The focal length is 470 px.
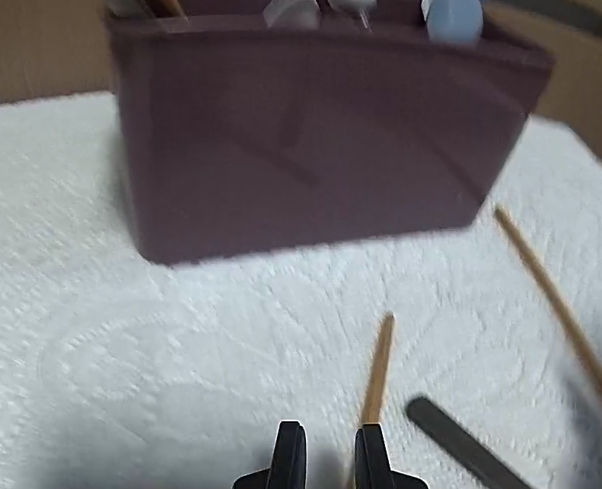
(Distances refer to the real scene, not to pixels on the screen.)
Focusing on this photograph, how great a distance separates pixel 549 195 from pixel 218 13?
0.778 feet

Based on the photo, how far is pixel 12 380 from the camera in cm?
14.4

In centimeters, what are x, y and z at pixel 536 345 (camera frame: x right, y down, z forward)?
(10.8, 4.4, 19.2)

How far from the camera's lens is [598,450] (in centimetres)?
15.5

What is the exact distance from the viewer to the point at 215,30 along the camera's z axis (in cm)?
12.8

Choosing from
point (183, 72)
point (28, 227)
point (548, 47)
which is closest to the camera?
point (183, 72)

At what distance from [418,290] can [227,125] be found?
4.36 inches

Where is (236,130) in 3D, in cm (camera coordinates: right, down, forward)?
(-2.2, -3.9, 15.7)

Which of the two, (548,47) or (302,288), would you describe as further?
(548,47)

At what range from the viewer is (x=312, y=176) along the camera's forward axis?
0.600 ft

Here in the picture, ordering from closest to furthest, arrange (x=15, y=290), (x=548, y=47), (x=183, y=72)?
(x=183, y=72), (x=15, y=290), (x=548, y=47)

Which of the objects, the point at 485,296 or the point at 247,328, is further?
the point at 485,296

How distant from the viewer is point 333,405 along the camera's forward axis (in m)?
0.158

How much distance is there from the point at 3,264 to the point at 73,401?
82 mm

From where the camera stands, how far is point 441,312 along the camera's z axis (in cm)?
19.8

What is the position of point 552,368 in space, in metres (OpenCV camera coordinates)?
(0.113, 0.053, 0.183)

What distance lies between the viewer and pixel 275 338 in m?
0.176

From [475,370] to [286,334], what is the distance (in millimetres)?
79

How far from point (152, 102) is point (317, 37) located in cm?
5.6

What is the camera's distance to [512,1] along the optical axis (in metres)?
0.320

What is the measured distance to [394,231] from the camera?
224mm

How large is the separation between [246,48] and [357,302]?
0.112m

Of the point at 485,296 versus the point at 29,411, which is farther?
the point at 485,296
